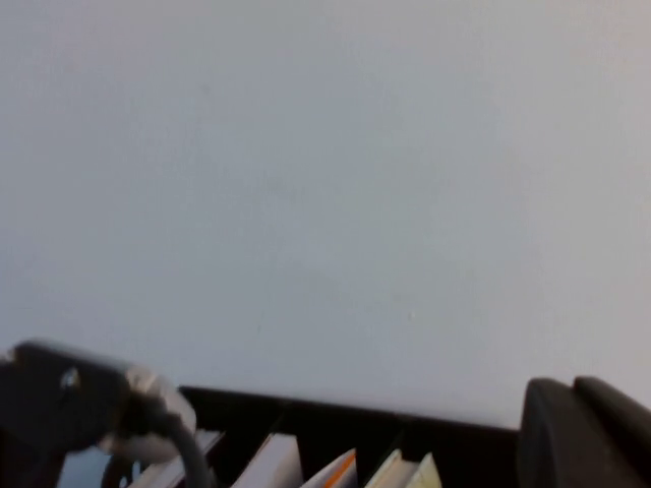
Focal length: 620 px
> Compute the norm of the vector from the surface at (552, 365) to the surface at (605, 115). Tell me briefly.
Just about 147 millimetres.
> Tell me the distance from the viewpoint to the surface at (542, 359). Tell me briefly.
Close to 372 millimetres.
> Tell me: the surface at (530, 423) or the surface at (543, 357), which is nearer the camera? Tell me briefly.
The surface at (530, 423) is closest.
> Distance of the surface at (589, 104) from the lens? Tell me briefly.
Approximately 332 millimetres.
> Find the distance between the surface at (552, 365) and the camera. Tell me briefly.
Around 371 millimetres.
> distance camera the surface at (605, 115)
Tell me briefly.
I'd say 331 millimetres.
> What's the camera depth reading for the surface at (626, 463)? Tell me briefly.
Depth: 86 millimetres.
